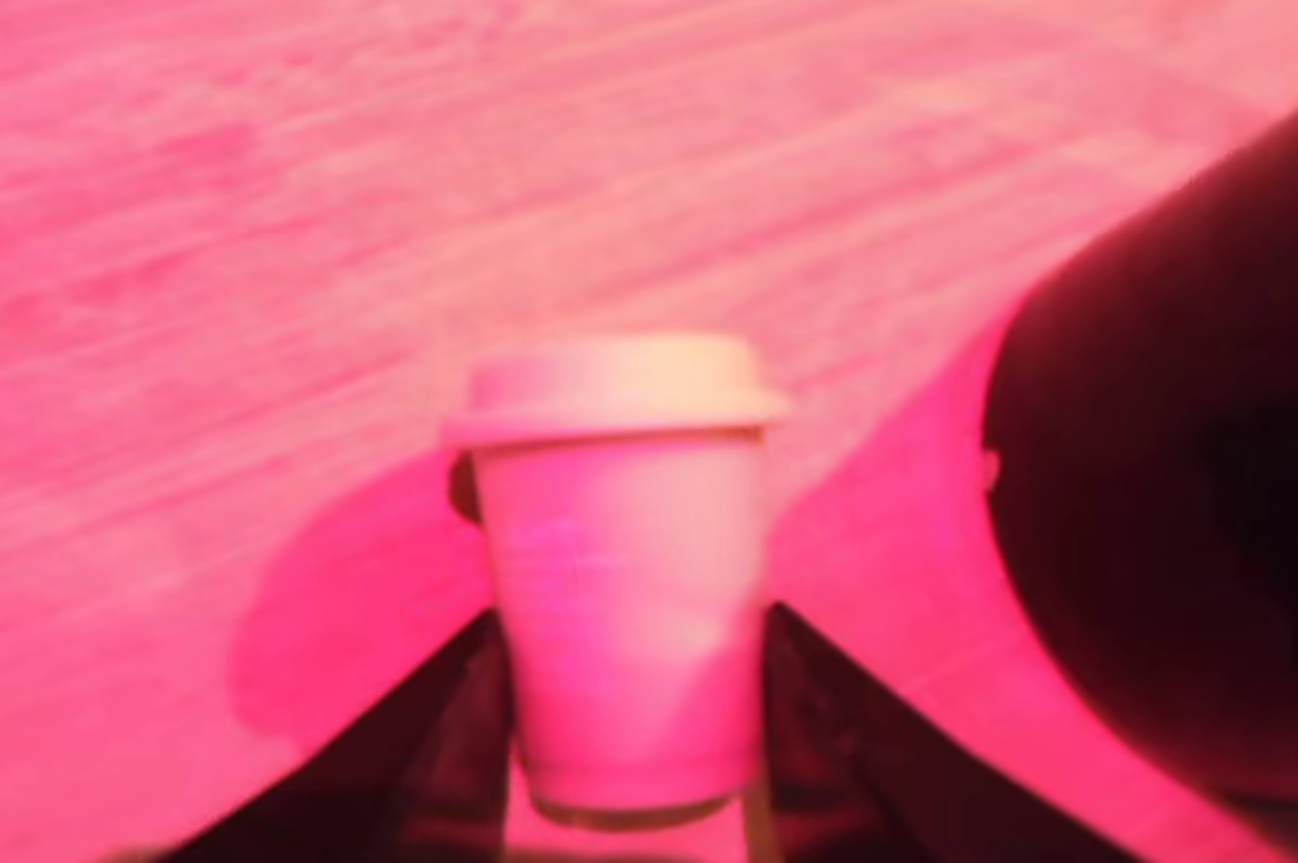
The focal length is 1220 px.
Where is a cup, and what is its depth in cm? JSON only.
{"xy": [617, 451], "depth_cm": 11.1}
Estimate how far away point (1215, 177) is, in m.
0.137
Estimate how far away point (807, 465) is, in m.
0.154
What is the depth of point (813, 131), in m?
0.169
